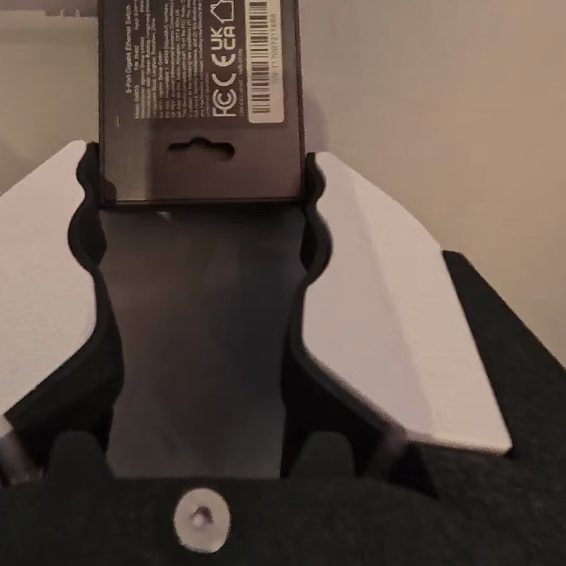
[request] Identify whichever of point (285, 466) and point (36, 319) lies farther from the camera.
[reply] Point (285, 466).
[request] Quick one: depth of point (199, 262)? Report lengths in mm.
[reply] About 149 millimeters.
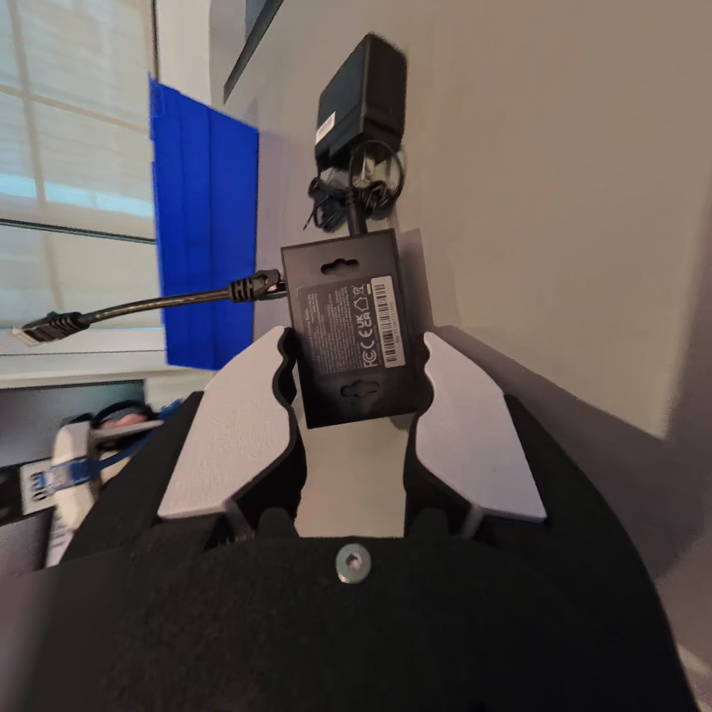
[request] Identify whichever of point (213, 447) and point (398, 477) lies farther from the camera.
[reply] Point (398, 477).
[request] Quick one: depth of point (218, 425)? Report lengths in mm.
[reply] About 78 millimeters.
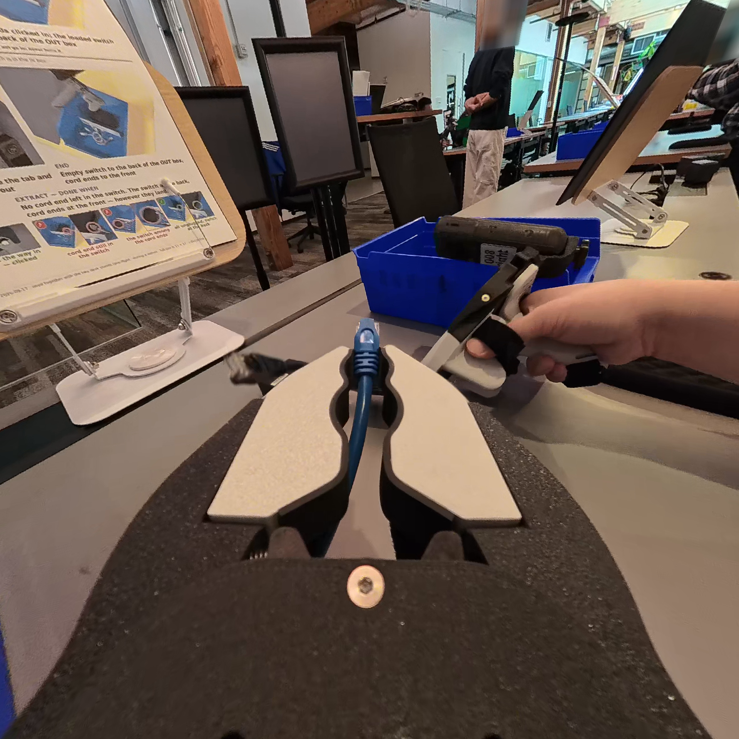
[request] Identify whichever of point (237, 569) and point (161, 477) lies farther from the camera.
[reply] Point (161, 477).
[request] Quick one: depth of point (30, 474)? Report lengths in mm.
[reply] About 309 millimeters.
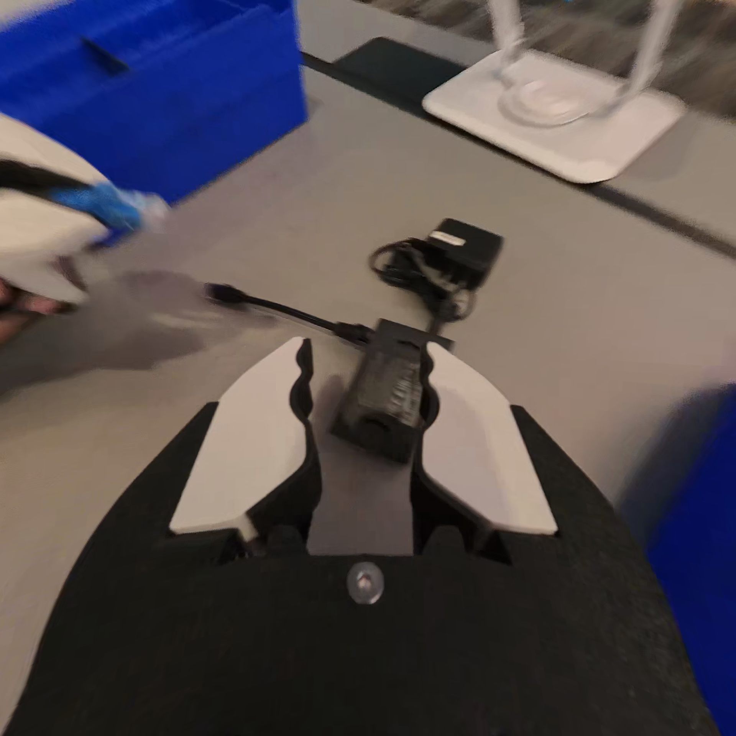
[request] Identify whichever of point (483, 514) and point (406, 240) lies farther from the camera.
[reply] Point (406, 240).
[request] Quick one: depth of point (694, 302)? Report lengths in mm.
[reply] About 234 millimeters.
